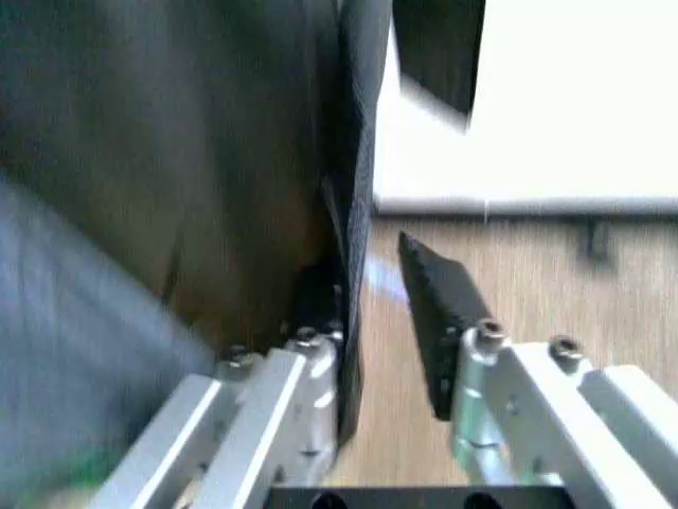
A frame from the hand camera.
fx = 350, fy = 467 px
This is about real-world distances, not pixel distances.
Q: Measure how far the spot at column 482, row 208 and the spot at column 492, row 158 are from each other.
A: 6.8 centimetres
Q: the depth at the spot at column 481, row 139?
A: 47.8 centimetres
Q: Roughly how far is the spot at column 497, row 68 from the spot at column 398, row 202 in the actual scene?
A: 20.5 centimetres
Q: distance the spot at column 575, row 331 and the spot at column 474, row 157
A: 22.1 centimetres
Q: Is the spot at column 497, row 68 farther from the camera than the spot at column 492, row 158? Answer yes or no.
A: No
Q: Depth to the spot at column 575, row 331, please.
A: 45.0 centimetres
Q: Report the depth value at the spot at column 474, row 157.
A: 49.6 centimetres
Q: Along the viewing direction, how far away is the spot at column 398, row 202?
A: 57.0 centimetres
